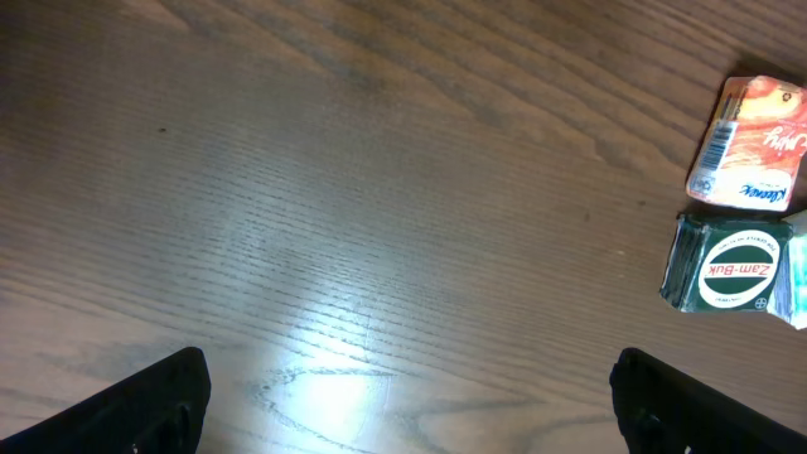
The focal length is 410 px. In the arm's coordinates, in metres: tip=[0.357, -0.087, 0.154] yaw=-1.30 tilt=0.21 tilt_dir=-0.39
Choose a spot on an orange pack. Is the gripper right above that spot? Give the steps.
Orange pack: at (744, 172)
Where the gripper would land: (370, 205)
Error right in the picture ~ 0.219 m
Error up in the picture ~ 0.023 m
Picture right, in the arm's axes = (cos(yaw), sin(yaw)) = (cos(-1.30), sin(-1.30)) = (0.267, -0.964)
Picture up, in the arm's axes = (-sin(yaw), cos(yaw)) = (0.964, 0.267)
Move = error right * picture right + error up * picture up = 0.219 * (0.267, -0.964) + 0.023 * (0.964, 0.267) = (0.081, -0.205) m
Target = tip + move = (0.357, -0.087) + (0.081, -0.205) = (0.438, -0.292) m
Length of the move = sqrt(0.081**2 + (-0.205)**2) = 0.220 m
Lined up (within 0.02 m)? 0.220 >= 0.02, so no
